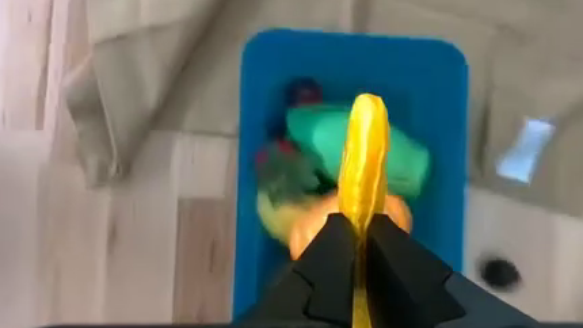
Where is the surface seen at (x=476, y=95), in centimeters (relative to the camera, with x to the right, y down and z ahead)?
(13.2, -4.9, 30.2)

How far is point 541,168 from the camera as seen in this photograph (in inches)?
11.88

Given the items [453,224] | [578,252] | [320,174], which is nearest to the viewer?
[453,224]

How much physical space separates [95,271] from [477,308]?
0.923 feet

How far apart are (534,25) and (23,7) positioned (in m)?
0.350

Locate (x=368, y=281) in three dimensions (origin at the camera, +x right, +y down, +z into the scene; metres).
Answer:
(0.016, 0.025, 0.093)

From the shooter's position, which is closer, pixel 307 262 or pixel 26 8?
pixel 307 262

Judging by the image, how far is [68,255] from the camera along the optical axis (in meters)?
0.292

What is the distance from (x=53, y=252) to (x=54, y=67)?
120mm

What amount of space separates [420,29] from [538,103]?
9.9 cm

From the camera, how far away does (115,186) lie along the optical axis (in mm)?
294

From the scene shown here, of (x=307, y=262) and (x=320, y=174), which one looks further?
(x=320, y=174)

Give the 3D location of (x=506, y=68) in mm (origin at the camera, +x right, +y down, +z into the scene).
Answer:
(154, -68, 302)

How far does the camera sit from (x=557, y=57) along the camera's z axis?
30.2cm

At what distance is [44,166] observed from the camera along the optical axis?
0.293 metres

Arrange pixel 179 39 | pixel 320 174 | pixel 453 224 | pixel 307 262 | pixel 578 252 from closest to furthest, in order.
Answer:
pixel 307 262, pixel 453 224, pixel 320 174, pixel 179 39, pixel 578 252

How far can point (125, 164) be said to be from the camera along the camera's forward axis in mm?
293

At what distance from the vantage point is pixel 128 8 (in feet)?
0.976

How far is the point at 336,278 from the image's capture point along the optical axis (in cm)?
7.1

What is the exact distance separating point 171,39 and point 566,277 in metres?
0.320

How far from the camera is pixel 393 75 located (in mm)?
267

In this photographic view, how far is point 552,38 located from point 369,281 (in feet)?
0.976
